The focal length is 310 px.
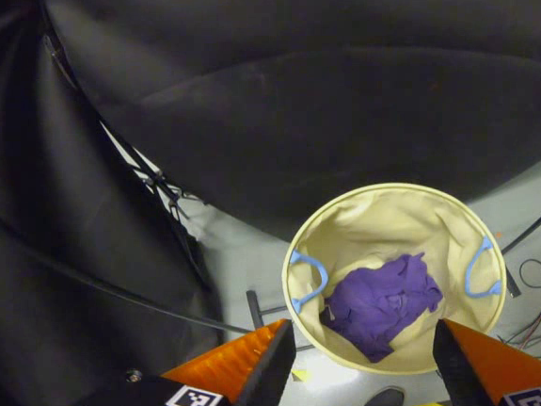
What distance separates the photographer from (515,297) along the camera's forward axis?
667mm

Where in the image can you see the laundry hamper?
[367, 218]

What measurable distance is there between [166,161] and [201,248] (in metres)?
0.569

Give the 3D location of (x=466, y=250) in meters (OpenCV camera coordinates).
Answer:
(0.349, 0.102, 0.457)

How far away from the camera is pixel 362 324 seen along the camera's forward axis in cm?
62.9

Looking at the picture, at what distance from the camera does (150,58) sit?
0.367 metres

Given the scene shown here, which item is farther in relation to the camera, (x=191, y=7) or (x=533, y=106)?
(x=533, y=106)

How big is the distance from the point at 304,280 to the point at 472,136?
1.667ft

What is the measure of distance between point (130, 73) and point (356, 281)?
0.674 metres

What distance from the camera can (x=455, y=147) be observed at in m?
0.575

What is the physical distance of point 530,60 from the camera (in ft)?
1.129

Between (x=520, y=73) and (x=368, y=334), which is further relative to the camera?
(x=368, y=334)

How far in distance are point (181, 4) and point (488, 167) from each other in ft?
2.665

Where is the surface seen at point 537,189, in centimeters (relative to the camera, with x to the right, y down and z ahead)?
(100.3, -5.7, 81.3)

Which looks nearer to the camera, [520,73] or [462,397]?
[462,397]

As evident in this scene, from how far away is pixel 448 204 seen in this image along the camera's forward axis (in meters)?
0.446

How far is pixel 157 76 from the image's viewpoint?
39.6 cm

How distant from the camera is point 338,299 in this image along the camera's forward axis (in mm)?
675
